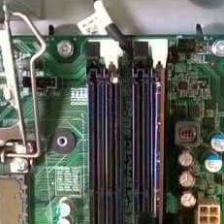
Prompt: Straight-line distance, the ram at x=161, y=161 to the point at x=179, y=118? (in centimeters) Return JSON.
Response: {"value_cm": 2.3}

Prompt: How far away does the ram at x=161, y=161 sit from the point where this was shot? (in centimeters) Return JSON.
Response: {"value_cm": 16.5}

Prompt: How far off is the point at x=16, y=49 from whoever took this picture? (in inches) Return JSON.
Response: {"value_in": 7.1}

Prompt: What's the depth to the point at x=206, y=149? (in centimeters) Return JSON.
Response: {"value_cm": 17.5}

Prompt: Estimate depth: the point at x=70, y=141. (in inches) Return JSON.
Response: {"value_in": 7.1}

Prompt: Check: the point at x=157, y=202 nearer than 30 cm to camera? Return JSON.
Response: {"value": true}

